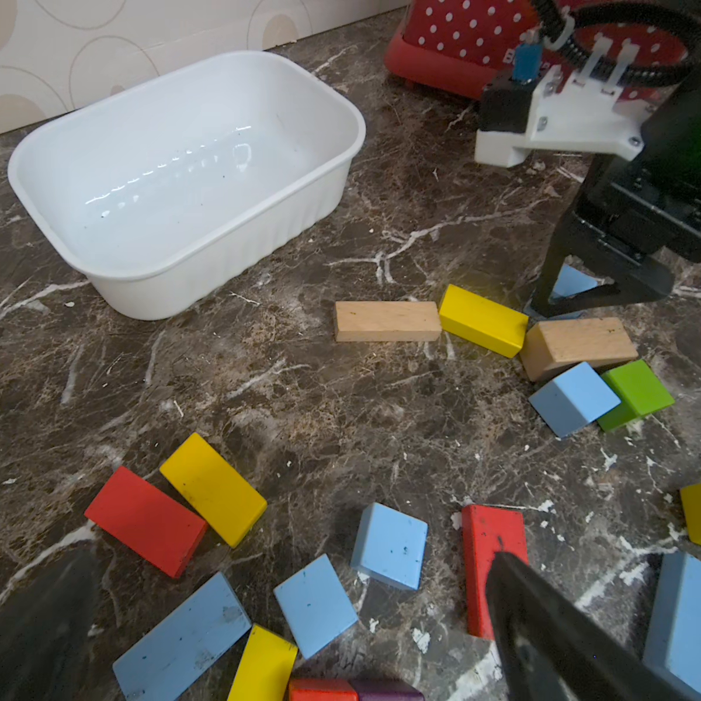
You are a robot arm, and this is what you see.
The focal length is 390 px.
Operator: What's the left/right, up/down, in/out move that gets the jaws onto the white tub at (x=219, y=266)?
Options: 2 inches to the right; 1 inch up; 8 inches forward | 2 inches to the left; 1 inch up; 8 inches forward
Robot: 2 inches to the left; 1 inch up; 8 inches forward
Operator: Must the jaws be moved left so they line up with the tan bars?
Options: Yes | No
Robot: No
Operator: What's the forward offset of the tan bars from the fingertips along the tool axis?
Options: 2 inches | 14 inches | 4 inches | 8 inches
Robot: 8 inches
